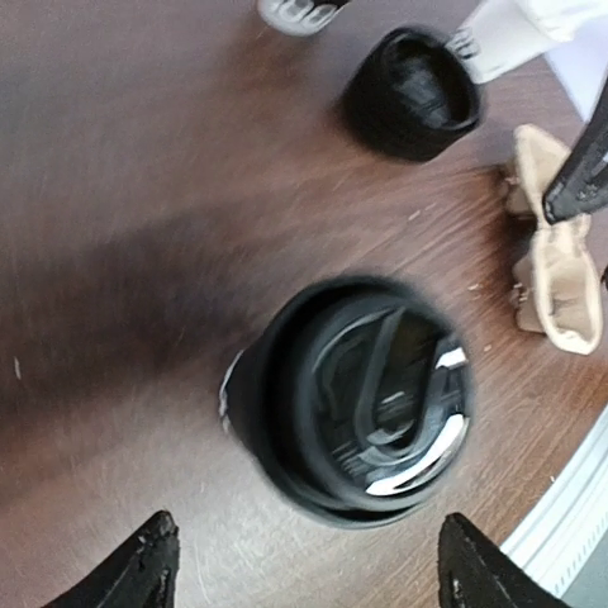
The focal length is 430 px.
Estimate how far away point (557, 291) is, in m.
0.36
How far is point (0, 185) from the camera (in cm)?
19.4
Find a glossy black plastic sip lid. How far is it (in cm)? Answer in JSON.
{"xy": [348, 398], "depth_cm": 12.4}
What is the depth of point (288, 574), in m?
0.23
